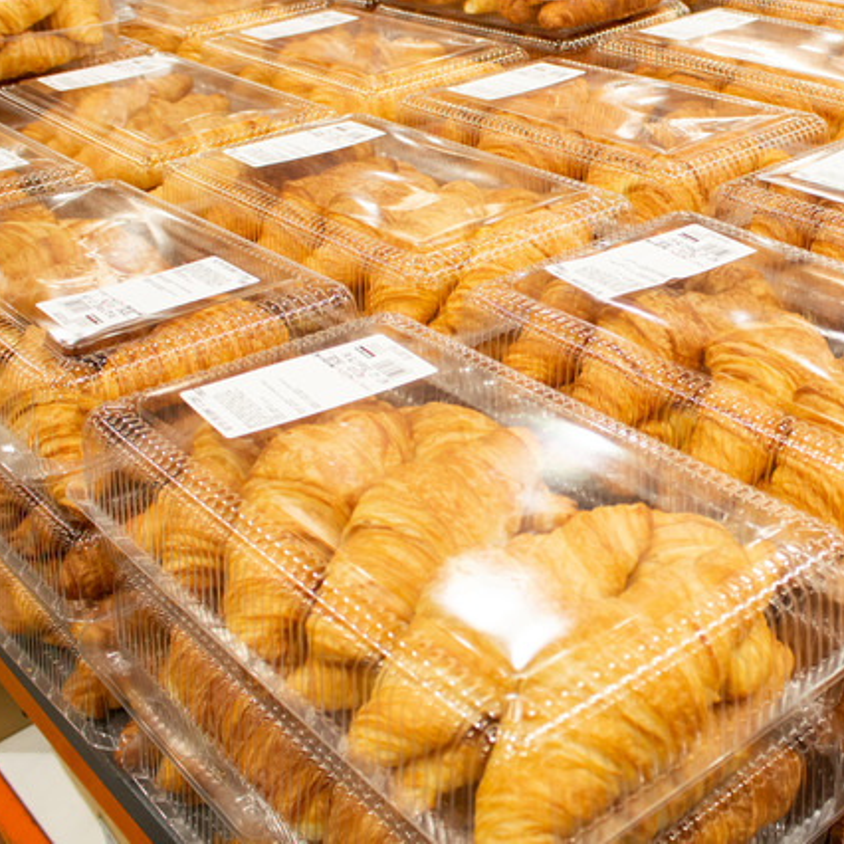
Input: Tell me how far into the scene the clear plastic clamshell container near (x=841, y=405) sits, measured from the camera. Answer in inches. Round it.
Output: 28 inches
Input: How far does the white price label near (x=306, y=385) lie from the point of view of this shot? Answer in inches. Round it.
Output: 28 inches
